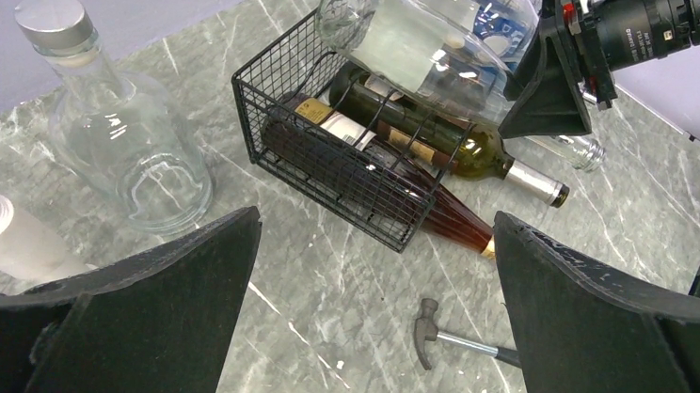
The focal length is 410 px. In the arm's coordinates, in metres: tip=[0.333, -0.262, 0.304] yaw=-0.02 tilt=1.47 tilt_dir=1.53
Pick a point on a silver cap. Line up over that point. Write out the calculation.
Silver cap: at (58, 24)
Where the gripper would land: (332, 351)
Error right in the picture ≈ -0.177 m
Error up in the picture ≈ 0.123 m
Picture right, in the arm's axes = (cos(yaw), sin(yaw)) = (cos(-0.02), sin(-0.02)) = (1.000, -0.020)
Picture up, in the arm's axes = (-sin(yaw), cos(yaw)) = (0.020, 1.000)
Move = error right × picture right + error up × picture up = -0.177 × (1.000, -0.020) + 0.123 × (0.020, 1.000) = (-0.175, 0.127) m
New position = tip + move = (0.333, -0.262) + (-0.175, 0.127) = (0.158, -0.135) m
Length of the move = √((-0.175)² + 0.127²) = 0.216 m
Lined up before moving (within 0.02 m)? 0.216 ≥ 0.02, so no
